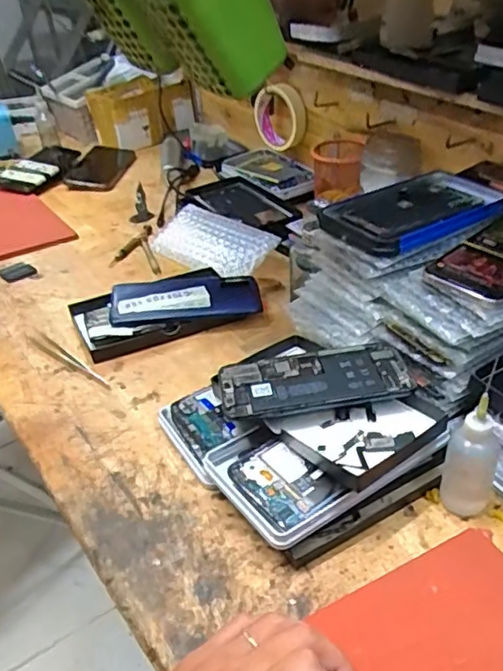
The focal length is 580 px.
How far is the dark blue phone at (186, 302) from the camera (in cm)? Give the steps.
Edges: (111, 302), (260, 292)
Real size across the line of sight ≈ 16.8 cm
Size in the image = √((260 - 111)² + (302 - 292)²) = 149 px
Depth = focal length × real size / size in the image = 580 × 16.8 / 149 = 65.4 cm
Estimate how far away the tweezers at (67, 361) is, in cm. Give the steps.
Edges: (31, 335), (110, 388)
Real size across the line of sight ≈ 9.8 cm
Size in the image = √((110 - 31)² + (388 - 335)²) = 95 px
Depth = focal length × real size / size in the image = 580 × 9.8 / 95 = 59.8 cm
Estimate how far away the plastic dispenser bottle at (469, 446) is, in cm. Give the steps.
Edges: (491, 376), (463, 518)
Real size across the line of sight ≈ 10.7 cm
Size in the image = √((491 - 463)² + (518 - 376)²) = 145 px
Depth = focal length × real size / size in the image = 580 × 10.7 / 145 = 42.8 cm
